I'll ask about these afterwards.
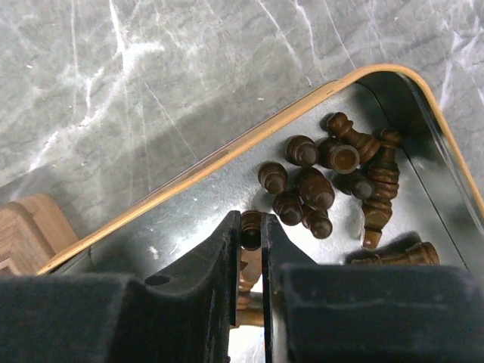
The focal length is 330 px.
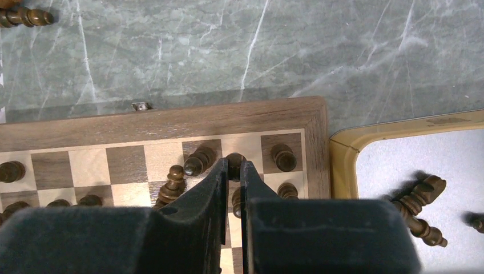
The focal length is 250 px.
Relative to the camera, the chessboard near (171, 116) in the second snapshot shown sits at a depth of 7.5 inches.
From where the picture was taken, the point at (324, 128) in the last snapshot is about 7.5 inches away.
